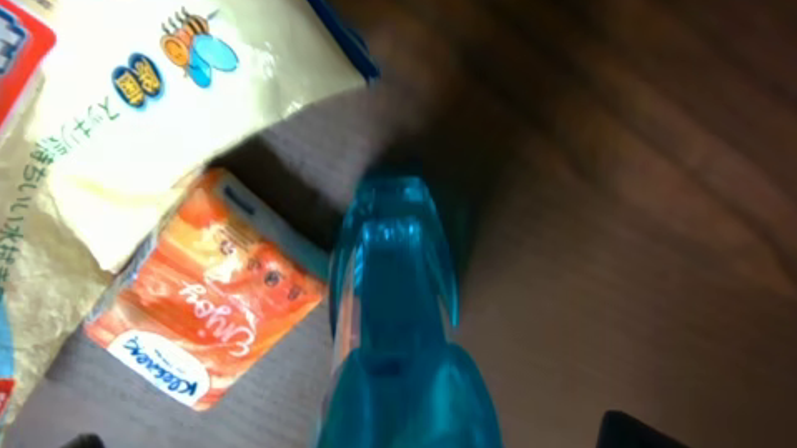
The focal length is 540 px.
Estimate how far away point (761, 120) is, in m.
0.170
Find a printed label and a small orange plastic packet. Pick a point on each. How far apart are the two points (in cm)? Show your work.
Printed label: pixel (140, 348), depth: about 18.5 cm
Small orange plastic packet: pixel (218, 285), depth: about 17.4 cm
Gap in the image plane: about 3.7 cm
Depth gap = 18.5 - 17.4 = 1.1 cm
Total distance = sqrt(gap in the image plane^2 + depth gap^2) = sqrt(3.7^2 + 1.1^2) = 3.9 cm
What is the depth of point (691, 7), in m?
0.157
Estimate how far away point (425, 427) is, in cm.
7.6
